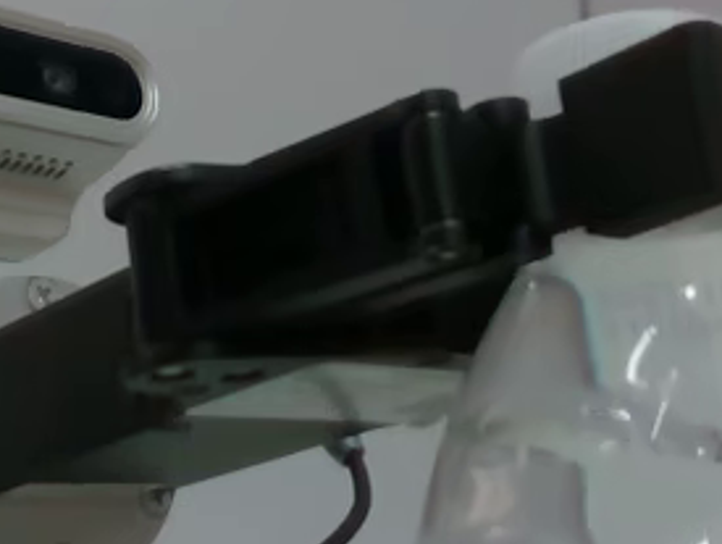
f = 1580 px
Q: How much distance separates the camera from point [379, 490]? Measure in inches.
A: Approximately 32.3 inches.
Q: What distance separates point [321, 43] from the camera? Measure in inches.
A: Approximately 30.9 inches.
Q: In this picture, how far from the camera is point [311, 88]? Measure in inches.
A: Approximately 30.9 inches.
Q: If I drew a straight line from point [311, 88] to point [66, 3], how long would it be? Measure in inches.
A: Approximately 5.0 inches.
Q: Can you tell how far point [77, 1] is from the camera? Measure in inches.
A: Approximately 29.1 inches.
